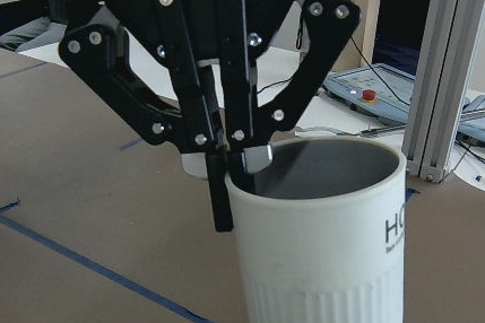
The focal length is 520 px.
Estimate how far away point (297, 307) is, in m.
0.251
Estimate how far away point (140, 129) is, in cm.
23.9
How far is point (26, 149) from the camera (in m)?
0.757
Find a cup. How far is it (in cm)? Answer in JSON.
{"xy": [318, 221], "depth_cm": 22.8}
